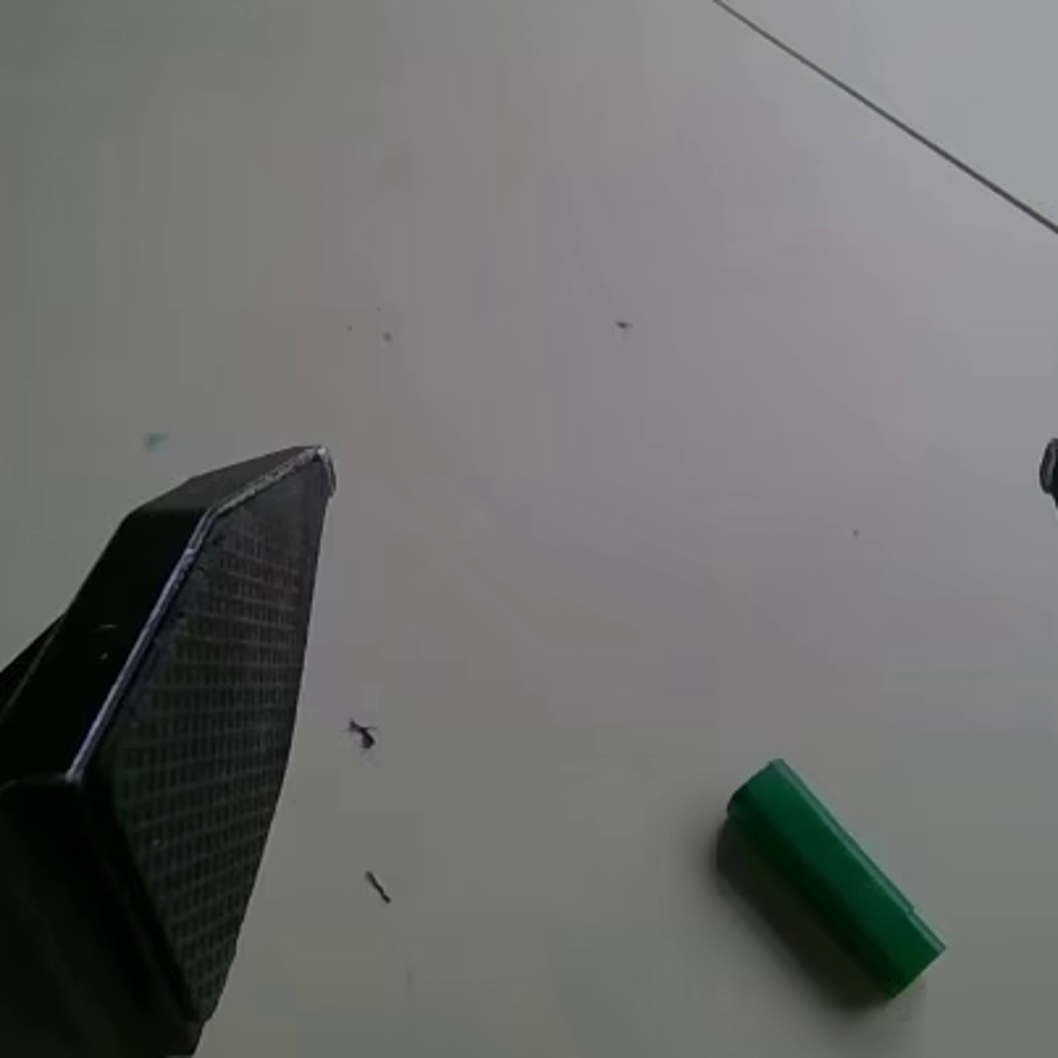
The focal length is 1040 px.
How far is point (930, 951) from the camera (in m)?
0.139
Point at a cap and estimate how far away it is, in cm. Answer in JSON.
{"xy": [830, 878], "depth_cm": 14.5}
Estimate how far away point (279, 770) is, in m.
0.088
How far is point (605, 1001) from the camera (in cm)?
14.2
